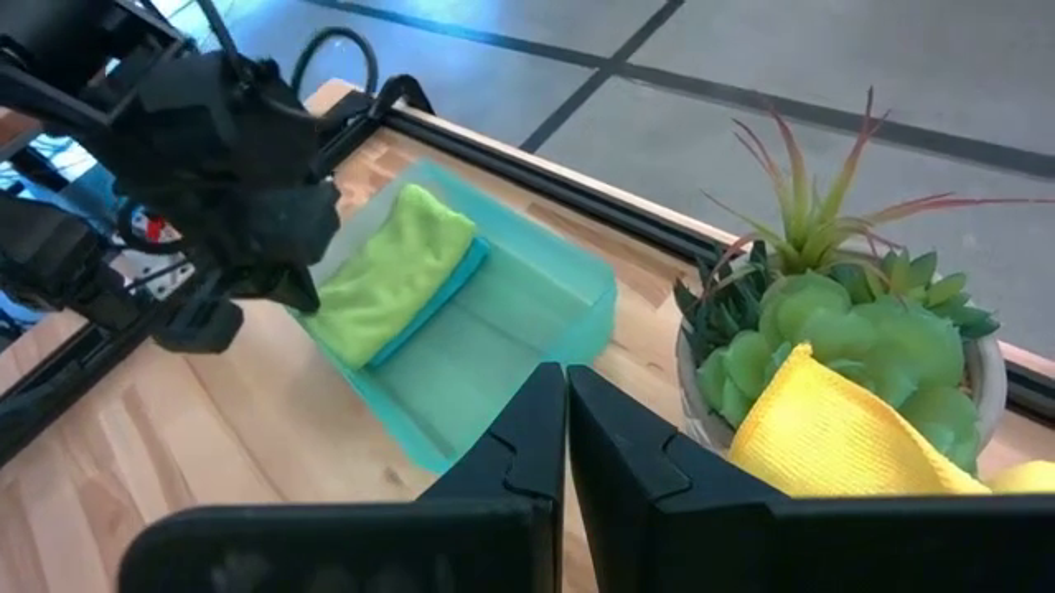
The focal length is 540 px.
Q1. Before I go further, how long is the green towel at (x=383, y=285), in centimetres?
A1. Approximately 16 cm.

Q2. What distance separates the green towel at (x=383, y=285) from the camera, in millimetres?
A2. 461 mm.

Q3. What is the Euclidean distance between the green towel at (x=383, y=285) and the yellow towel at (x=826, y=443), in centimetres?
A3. The distance is about 36 cm.

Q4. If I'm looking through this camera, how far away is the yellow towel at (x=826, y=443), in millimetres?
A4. The camera is 191 mm from the yellow towel at (x=826, y=443).

